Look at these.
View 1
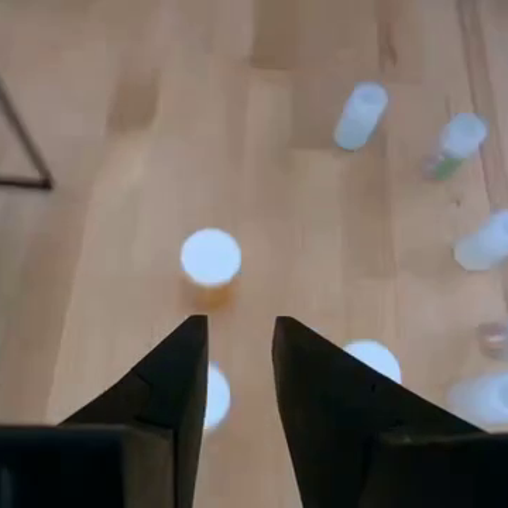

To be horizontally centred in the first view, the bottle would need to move left.
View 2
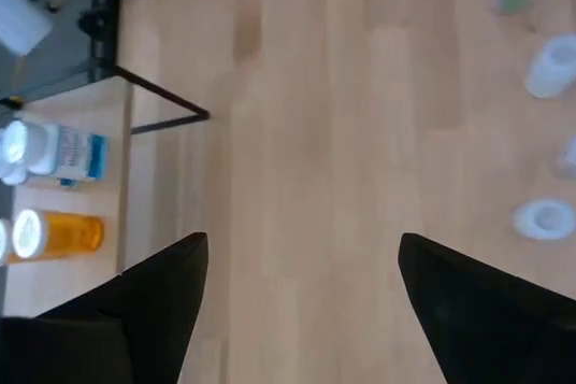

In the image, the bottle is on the left.
